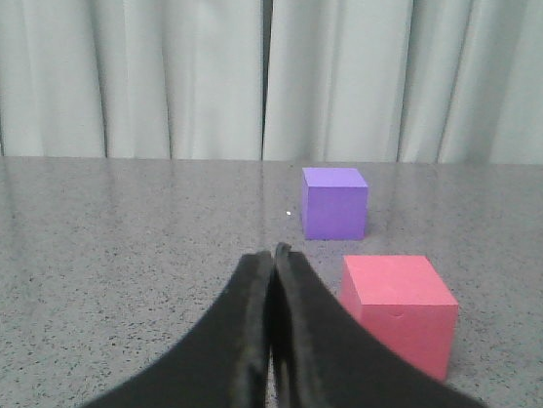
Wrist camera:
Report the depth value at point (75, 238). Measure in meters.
Approximately 0.489 m.

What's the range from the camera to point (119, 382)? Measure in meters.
Approximately 0.315 m.

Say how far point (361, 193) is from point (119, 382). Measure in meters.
Approximately 0.277 m.

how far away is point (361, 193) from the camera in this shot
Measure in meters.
Approximately 0.480 m.

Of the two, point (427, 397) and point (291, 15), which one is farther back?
Point (291, 15).

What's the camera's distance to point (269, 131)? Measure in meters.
Approximately 0.711 m.

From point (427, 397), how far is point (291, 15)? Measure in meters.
Approximately 0.645 m.

